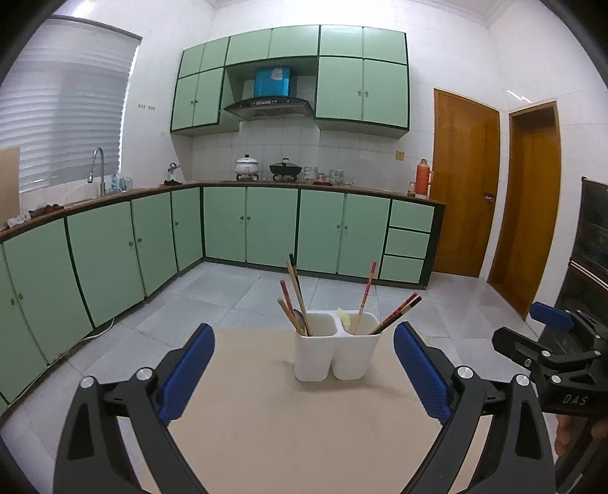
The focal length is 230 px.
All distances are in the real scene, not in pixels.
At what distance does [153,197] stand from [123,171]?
0.620 metres

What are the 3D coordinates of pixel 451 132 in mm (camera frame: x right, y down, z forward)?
(1548, -1333, 1823)

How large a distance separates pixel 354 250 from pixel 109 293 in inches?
72.86

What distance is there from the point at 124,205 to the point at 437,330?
2205 mm

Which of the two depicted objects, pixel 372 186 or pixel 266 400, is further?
pixel 372 186

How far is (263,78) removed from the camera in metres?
1.730

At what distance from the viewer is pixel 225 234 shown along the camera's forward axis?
2088mm

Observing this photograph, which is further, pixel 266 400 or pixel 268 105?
pixel 268 105

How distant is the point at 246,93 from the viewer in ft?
6.769

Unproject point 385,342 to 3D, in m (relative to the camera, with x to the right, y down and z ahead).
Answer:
(0.197, 0.203, 0.518)

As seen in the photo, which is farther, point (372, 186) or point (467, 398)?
point (372, 186)

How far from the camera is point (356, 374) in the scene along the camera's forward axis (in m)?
0.407

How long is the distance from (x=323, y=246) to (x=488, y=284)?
2036 millimetres

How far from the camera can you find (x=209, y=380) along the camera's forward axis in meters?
0.373

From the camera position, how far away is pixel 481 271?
2238 millimetres

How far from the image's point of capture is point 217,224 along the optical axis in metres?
2.067

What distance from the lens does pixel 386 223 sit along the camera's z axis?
1778mm

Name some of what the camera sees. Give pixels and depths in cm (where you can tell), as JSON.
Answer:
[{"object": "pale yellow plastic utensil", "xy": [345, 318], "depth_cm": 41.7}, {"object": "beige table", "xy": [289, 429], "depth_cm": 29.8}, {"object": "white two-compartment utensil holder", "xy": [336, 355], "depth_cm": 39.0}, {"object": "metal spoon", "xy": [298, 317]}]
